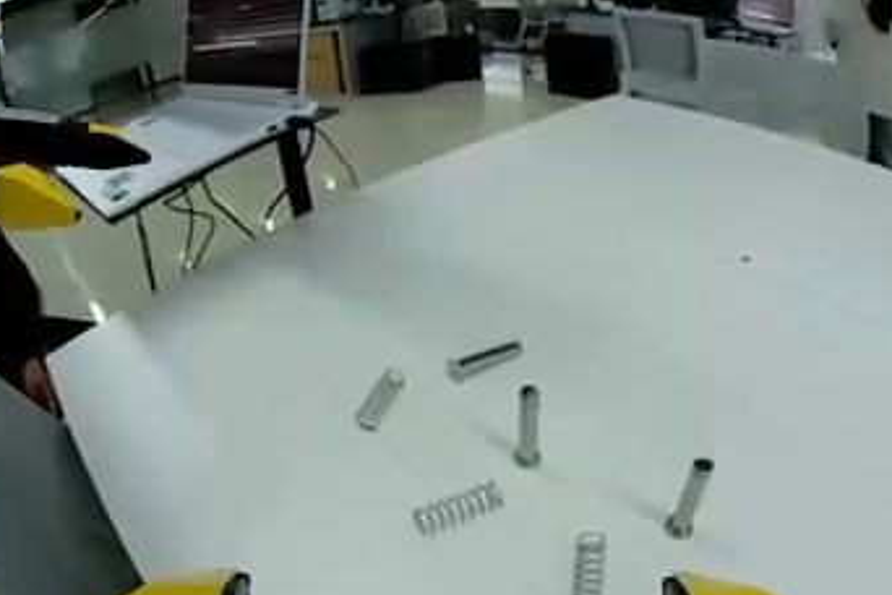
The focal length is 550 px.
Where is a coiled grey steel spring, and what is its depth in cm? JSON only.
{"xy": [483, 499], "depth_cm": 32.0}
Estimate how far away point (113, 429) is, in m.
0.393
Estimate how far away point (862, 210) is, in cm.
61.3
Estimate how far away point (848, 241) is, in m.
0.541
